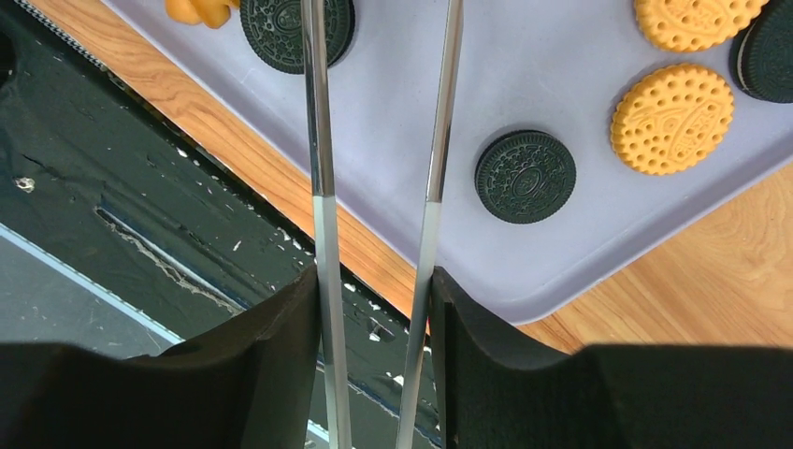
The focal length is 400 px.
Taking x as the pixel column, increasing rightward, which object would argmax over x return: the round black cookie located at <524, 177> or the golden cookie located at <672, 116>?

the golden cookie

From the camera's spot, on which side of the round black cookie located at <524, 177> should I tell someone to look for the golden cookie located at <672, 116>, left or right?

right

